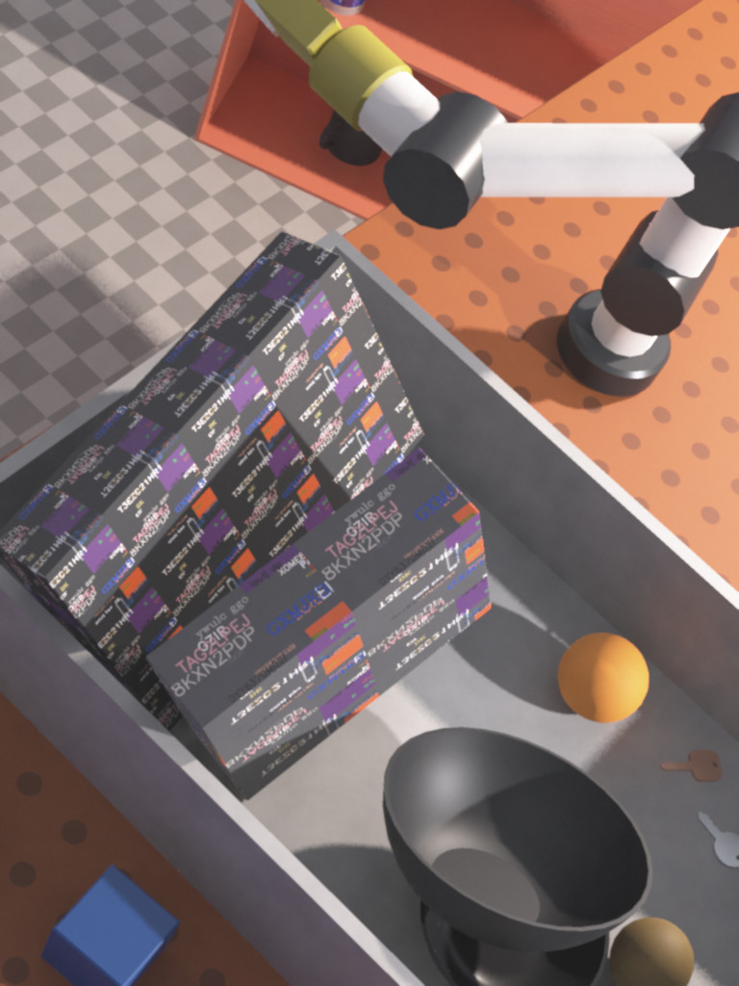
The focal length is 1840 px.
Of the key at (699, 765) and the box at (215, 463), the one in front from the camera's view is the box.
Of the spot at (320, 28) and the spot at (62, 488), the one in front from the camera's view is the spot at (62, 488).
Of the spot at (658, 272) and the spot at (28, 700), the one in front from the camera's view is the spot at (28, 700).
